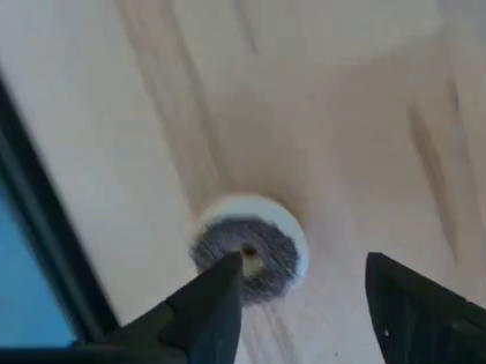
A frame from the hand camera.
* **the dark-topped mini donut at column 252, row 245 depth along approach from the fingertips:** 0.036 m
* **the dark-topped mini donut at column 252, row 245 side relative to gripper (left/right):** left
